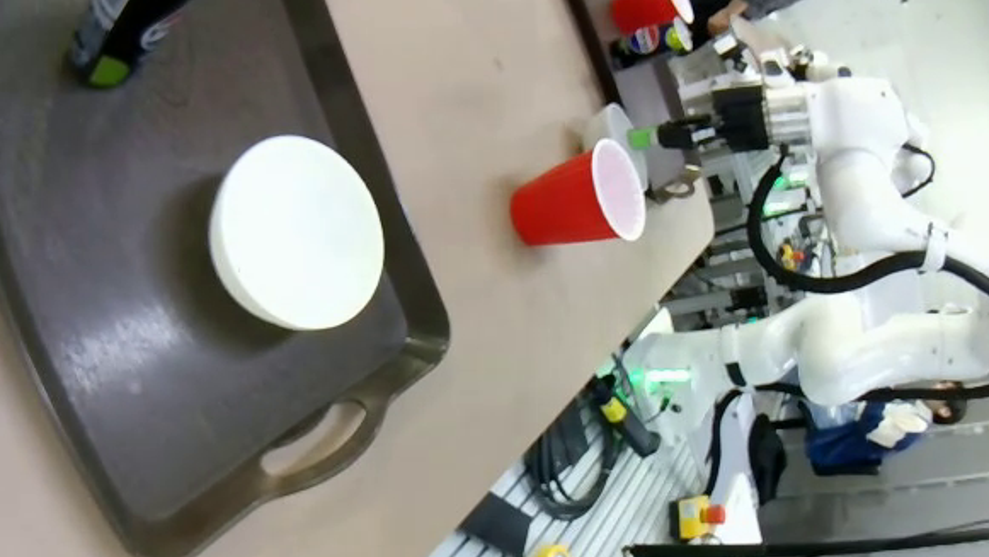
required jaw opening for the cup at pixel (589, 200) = 79 mm
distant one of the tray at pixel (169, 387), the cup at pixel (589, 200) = the cup
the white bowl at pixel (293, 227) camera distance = 320 mm
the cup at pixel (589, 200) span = 127 mm
